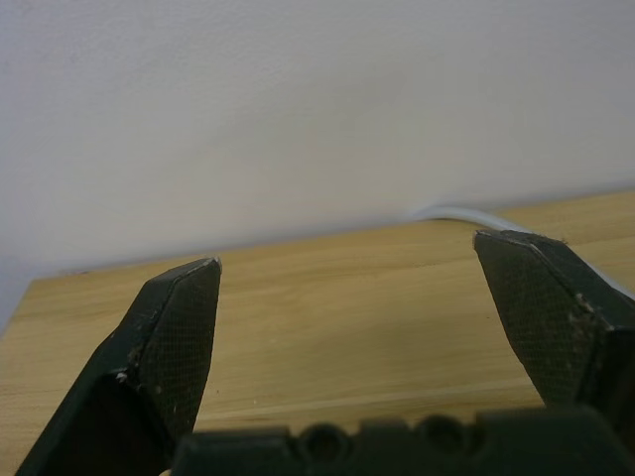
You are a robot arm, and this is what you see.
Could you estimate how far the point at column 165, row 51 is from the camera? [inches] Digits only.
8.5
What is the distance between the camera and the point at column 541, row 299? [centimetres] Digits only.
7.4
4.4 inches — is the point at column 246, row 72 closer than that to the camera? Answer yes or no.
No.
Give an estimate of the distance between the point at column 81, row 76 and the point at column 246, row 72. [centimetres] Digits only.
9.6
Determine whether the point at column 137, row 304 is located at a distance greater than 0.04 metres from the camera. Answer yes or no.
Yes.
